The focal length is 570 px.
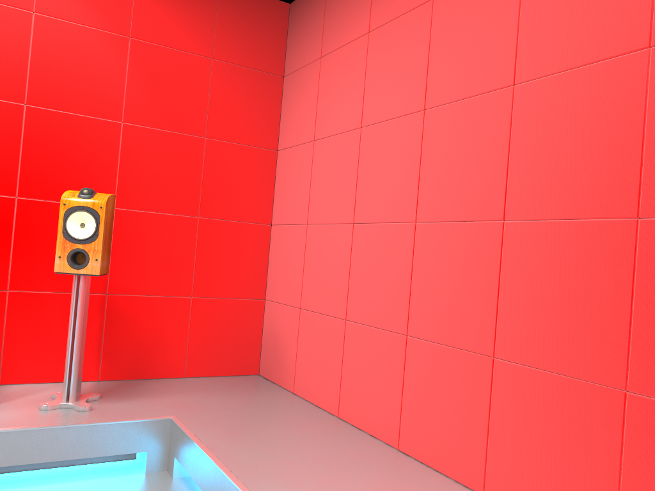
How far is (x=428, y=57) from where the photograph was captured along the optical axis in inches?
99.1

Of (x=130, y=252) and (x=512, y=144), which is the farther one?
(x=130, y=252)

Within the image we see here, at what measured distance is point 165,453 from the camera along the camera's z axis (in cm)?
267

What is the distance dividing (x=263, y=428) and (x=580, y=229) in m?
1.65

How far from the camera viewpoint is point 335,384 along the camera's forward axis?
2953 millimetres

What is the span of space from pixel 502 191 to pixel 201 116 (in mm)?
2116

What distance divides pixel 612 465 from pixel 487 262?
78cm

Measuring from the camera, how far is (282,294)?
357 centimetres

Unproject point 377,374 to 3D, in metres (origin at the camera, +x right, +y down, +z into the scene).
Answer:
(0.23, 0.60, 2.65)

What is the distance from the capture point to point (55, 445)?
2429 millimetres

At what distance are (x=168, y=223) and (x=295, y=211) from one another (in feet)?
2.53

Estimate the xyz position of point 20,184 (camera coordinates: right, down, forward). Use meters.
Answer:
(-1.64, -0.33, 3.03)

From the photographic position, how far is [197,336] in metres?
3.55

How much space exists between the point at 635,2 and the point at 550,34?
301mm

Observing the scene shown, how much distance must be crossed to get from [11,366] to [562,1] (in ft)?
10.1

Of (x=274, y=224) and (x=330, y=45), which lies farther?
(x=274, y=224)

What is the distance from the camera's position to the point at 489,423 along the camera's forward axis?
2052mm

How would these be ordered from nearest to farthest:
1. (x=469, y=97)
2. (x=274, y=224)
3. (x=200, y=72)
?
(x=469, y=97) < (x=200, y=72) < (x=274, y=224)

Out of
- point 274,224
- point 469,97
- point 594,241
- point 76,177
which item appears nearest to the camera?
point 594,241

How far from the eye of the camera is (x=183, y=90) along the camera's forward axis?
3.47 m

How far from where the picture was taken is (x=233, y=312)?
3665mm

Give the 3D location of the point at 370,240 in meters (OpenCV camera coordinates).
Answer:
(0.21, -0.03, 2.78)

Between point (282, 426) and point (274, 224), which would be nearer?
point (282, 426)
